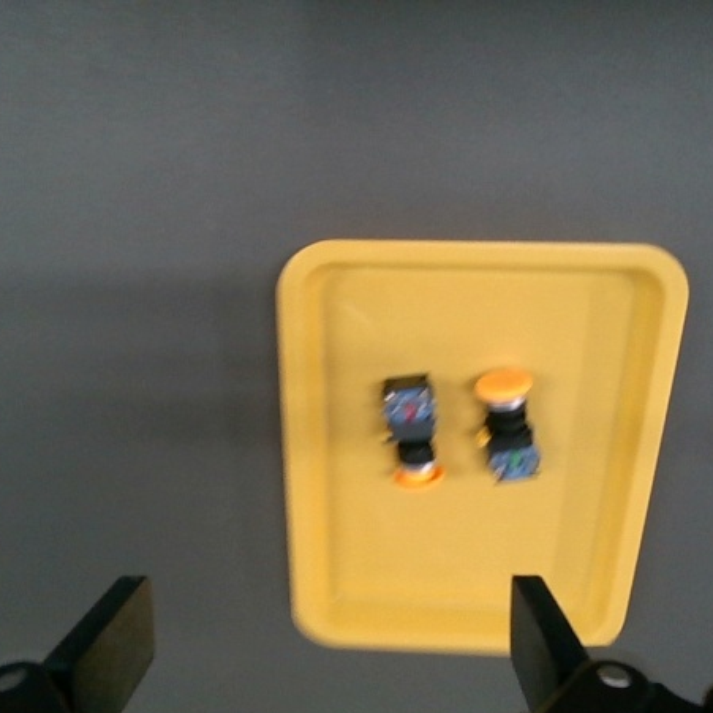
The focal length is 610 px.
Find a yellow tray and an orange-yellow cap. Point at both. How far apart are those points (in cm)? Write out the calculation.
Yellow tray: at (396, 568), depth ≈ 51.3 cm
Orange-yellow cap: at (505, 386), depth ≈ 42.7 cm
Gap across the image ≈ 16.9 cm
Depth gap = 51.3 - 42.7 = 8.6 cm
Distance = √(gap across the image² + depth gap²) = √(16.9² + 8.6²) = 19.0 cm
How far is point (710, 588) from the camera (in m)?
0.51
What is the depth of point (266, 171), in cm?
40.9
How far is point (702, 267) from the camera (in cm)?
41.5
